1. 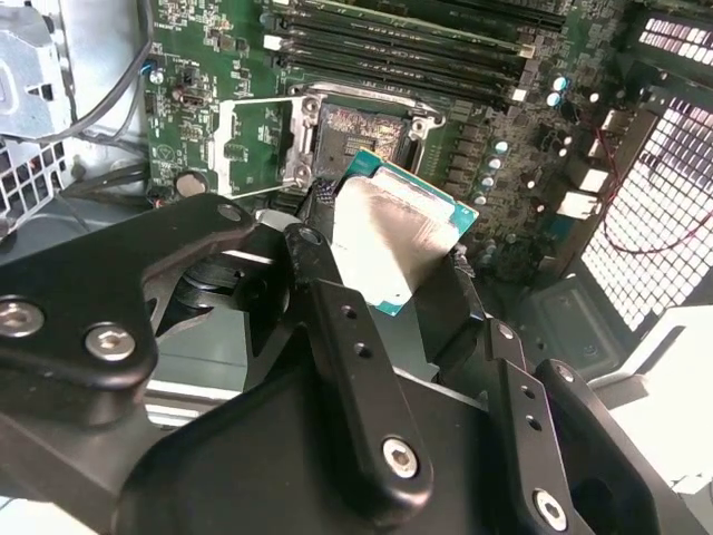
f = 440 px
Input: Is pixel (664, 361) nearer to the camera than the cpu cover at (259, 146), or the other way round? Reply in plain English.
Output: Should be pixel (664, 361).
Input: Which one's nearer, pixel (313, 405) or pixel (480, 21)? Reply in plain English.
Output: The nearer one is pixel (313, 405).
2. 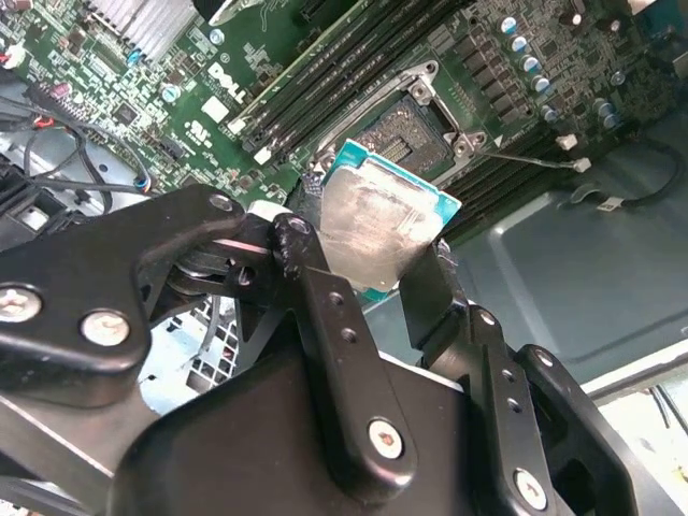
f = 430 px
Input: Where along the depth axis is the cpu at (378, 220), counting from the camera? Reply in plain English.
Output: The cpu at (378, 220) sits about 14.3 cm away.
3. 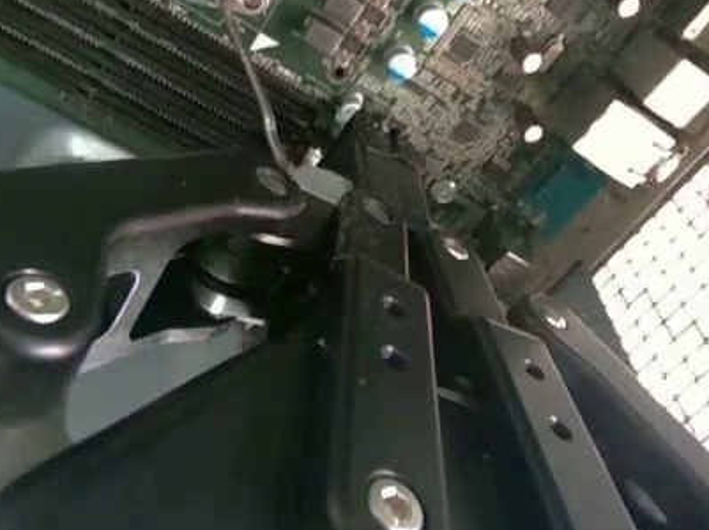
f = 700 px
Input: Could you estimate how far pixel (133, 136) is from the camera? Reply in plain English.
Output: It's roughly 21.4 cm from the lens.
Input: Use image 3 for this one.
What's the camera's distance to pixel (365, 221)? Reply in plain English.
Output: The camera is 11.4 cm from pixel (365, 221).
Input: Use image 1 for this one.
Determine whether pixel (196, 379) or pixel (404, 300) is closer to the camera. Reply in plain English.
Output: That would be pixel (404, 300).
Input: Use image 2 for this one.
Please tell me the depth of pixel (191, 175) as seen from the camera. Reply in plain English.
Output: Looks like 29.2 cm.
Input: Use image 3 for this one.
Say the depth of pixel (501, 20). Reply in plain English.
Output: Depth: 19.4 cm.
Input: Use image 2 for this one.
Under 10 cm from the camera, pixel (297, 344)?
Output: yep
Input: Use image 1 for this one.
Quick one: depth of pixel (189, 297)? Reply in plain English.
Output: The depth is 10.0 cm.
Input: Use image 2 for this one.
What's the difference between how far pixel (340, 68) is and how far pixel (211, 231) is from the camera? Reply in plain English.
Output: The gap is 15.3 cm.
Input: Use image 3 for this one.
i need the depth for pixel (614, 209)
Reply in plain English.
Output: The depth is 20.1 cm.
